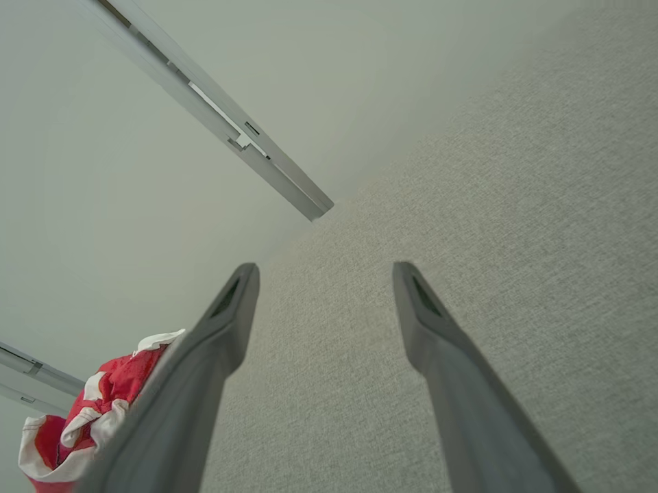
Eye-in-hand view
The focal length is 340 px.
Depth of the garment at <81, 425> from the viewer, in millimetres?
433

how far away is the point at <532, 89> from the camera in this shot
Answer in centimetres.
31.4

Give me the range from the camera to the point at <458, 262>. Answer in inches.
9.3

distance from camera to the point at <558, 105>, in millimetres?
271

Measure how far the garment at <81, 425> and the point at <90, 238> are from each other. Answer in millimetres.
514

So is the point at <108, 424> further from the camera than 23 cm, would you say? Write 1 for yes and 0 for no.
1

